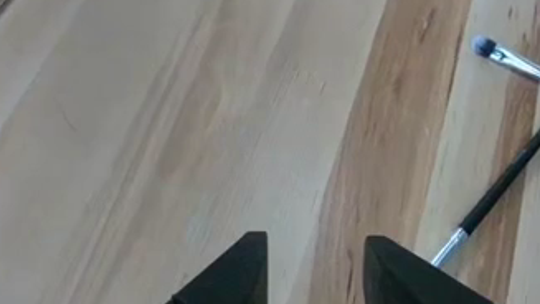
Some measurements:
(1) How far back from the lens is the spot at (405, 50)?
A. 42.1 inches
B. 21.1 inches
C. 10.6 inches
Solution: C
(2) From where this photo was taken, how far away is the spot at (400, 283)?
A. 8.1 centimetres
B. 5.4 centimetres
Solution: A
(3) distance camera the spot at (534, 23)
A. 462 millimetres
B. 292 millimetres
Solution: B
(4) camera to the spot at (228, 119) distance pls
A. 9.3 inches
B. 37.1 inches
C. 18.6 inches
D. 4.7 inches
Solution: A
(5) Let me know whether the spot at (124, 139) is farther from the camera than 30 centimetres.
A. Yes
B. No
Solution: B
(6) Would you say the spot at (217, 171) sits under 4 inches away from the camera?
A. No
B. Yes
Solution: A
